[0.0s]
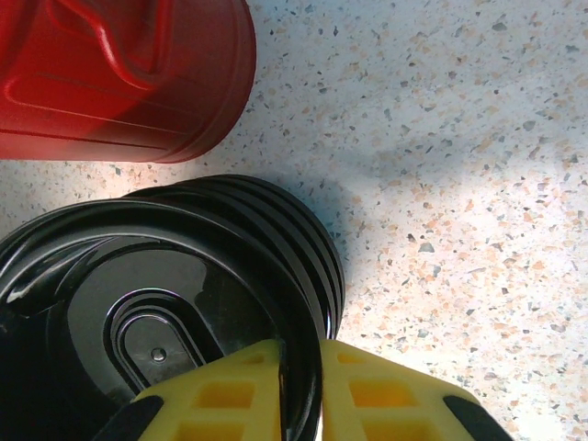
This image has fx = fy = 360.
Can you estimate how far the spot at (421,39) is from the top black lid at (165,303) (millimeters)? 125
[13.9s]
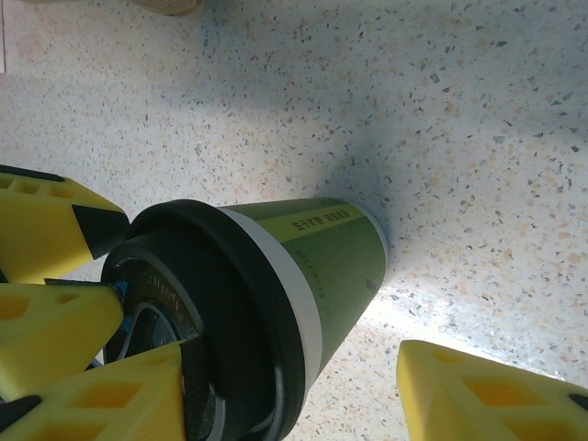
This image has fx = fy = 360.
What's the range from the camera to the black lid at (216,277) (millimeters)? 97
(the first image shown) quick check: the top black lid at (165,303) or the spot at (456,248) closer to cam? top black lid at (165,303)
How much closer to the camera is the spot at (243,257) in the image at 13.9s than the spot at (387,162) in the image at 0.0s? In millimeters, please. 42
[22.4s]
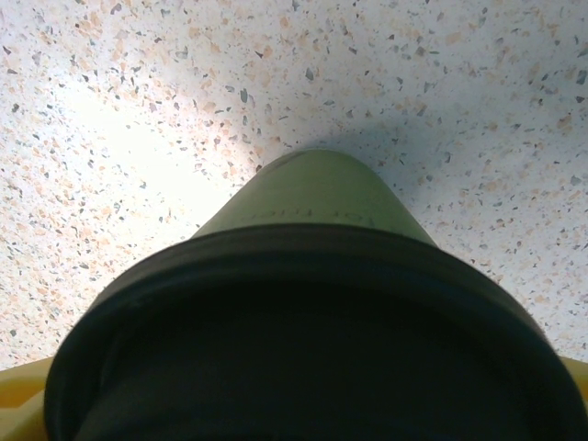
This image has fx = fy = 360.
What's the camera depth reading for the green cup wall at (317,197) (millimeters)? 71
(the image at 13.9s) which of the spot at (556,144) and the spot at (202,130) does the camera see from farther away spot at (202,130)
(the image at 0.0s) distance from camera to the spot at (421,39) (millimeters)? 129
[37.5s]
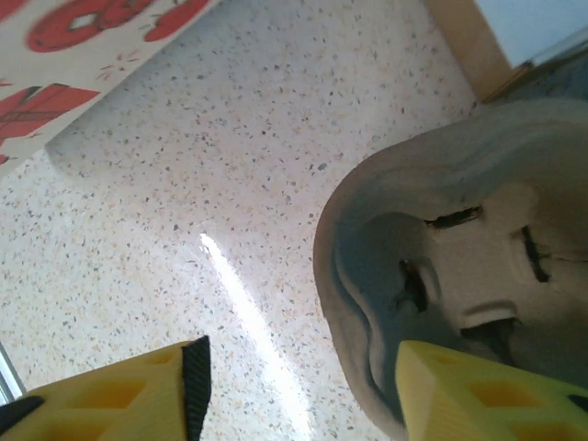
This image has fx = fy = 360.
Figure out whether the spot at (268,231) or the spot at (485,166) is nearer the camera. spot at (485,166)
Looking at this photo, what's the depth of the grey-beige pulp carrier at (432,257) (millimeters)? 149
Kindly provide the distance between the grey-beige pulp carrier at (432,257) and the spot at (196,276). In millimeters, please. 153
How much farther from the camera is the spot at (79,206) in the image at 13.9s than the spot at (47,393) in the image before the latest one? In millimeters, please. 89
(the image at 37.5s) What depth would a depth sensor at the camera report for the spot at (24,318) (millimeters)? 280
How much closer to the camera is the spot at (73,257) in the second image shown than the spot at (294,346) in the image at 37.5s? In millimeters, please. 69
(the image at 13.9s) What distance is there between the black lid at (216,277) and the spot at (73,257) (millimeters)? 99
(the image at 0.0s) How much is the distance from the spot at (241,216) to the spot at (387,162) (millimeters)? 69
